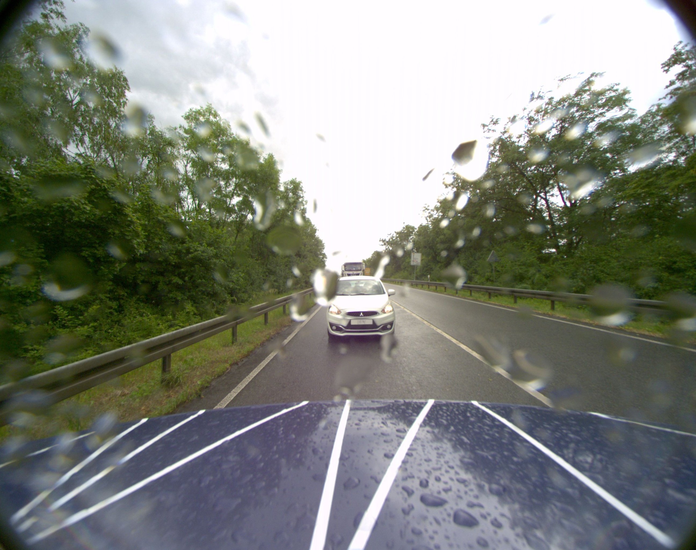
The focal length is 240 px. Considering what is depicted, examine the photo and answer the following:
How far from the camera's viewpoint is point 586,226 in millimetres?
14409

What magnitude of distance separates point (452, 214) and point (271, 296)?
45.6 feet

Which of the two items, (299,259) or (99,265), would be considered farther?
(299,259)

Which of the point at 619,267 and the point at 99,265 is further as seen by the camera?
the point at 619,267

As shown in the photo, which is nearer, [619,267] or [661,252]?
[661,252]

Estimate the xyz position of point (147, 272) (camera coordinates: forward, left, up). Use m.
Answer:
(8.16, 6.72, 0.15)

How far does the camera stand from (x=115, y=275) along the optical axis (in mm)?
6367

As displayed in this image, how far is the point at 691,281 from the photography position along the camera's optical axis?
20.6 ft

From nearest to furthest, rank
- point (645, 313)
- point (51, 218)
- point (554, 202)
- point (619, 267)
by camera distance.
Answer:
point (51, 218), point (645, 313), point (619, 267), point (554, 202)

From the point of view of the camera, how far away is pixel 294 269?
2632cm

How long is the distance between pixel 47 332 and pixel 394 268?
53.7 m

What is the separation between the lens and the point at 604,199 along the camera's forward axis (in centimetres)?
1038

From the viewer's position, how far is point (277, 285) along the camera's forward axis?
17.3m

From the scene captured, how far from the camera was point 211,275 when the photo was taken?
9559mm

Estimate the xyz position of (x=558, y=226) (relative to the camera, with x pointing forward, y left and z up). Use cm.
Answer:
(1485, -1273, 309)

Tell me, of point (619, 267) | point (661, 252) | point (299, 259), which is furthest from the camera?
point (299, 259)

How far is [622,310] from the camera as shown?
20.9 feet

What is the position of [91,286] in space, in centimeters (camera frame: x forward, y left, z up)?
(623, 656, -21)

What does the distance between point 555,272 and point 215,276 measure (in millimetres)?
14860

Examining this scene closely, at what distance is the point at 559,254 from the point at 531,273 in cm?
301

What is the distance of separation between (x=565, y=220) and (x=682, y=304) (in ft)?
26.9

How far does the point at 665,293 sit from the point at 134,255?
47.5ft

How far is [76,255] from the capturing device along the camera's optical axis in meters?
6.34
